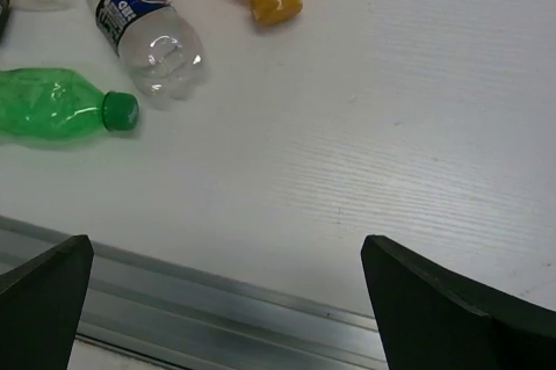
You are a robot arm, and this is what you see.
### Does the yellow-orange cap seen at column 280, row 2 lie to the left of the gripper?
No

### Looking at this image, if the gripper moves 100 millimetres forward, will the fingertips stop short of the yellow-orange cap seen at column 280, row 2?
Yes

